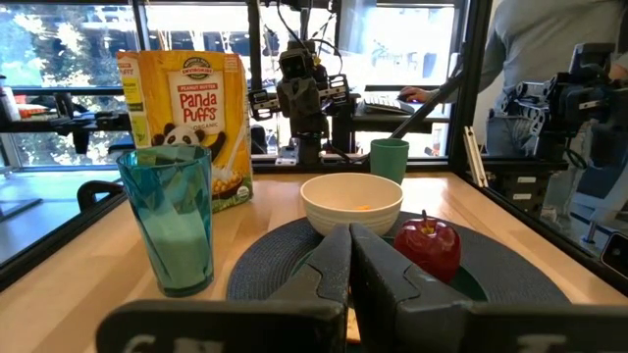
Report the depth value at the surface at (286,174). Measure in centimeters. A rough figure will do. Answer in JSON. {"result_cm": 77}
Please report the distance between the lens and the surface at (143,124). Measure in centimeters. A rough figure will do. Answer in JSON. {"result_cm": 46}
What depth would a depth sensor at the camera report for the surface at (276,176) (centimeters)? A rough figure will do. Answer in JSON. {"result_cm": 76}
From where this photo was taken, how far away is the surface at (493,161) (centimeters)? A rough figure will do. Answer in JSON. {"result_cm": 78}
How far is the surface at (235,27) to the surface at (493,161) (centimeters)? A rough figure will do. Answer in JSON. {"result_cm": 313}
